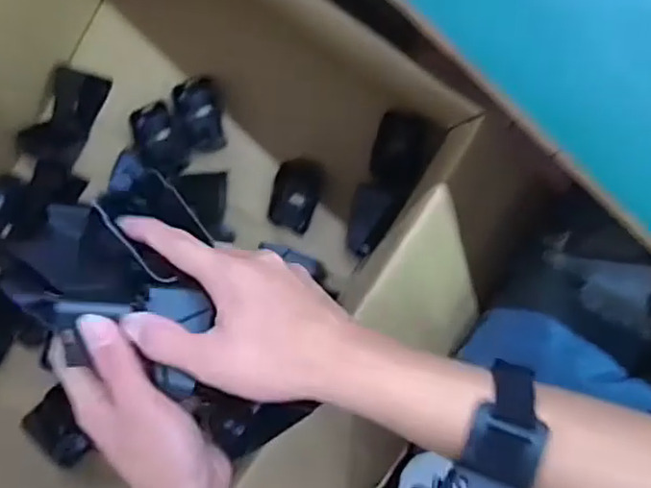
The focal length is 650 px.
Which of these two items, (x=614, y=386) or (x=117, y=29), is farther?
(x=117, y=29)

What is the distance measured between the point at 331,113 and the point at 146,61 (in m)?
0.186

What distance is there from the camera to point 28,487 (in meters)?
0.723

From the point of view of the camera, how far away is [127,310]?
1.210 ft

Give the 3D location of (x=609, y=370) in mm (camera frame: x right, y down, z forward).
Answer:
(191, 85, 440)

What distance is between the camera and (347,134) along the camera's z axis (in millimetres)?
641

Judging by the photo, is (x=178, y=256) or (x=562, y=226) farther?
(x=562, y=226)

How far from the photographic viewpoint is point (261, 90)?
636 mm

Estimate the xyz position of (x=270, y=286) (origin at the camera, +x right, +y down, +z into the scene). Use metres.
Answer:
(-0.029, 0.023, 0.343)

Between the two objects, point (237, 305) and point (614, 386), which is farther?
point (614, 386)

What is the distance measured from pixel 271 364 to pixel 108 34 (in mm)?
428

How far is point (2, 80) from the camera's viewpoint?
0.546 meters

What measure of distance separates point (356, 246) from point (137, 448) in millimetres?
300

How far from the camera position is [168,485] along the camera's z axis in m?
0.353

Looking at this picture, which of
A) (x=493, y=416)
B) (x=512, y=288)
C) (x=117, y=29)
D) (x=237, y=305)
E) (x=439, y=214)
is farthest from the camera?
(x=117, y=29)

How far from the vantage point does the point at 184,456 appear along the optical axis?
0.355 m

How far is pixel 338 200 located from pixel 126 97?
0.232 metres

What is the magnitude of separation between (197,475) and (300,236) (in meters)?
0.313

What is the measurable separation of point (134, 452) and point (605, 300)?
31.6 cm

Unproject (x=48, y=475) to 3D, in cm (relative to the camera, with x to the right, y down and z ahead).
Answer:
(-31.5, 26.4, 74.2)

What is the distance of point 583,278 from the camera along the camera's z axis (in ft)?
1.495

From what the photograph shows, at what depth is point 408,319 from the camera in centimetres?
46.6

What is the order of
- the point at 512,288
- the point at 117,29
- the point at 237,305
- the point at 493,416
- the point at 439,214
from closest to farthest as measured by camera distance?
the point at 493,416 → the point at 237,305 → the point at 439,214 → the point at 512,288 → the point at 117,29
